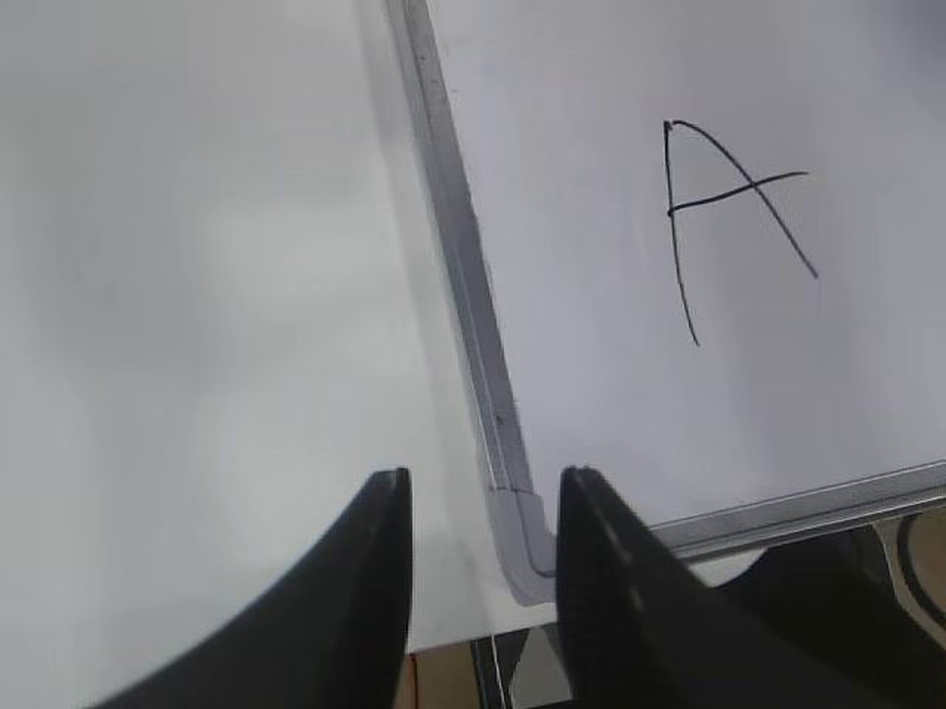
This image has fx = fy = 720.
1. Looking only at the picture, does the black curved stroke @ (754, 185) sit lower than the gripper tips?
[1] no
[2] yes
1
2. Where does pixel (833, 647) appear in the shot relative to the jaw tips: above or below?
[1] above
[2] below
2
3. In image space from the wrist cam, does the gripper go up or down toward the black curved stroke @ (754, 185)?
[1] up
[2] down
1
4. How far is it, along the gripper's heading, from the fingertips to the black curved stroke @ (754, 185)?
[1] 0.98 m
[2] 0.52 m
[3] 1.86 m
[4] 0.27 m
4
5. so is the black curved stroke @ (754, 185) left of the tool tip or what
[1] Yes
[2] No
2
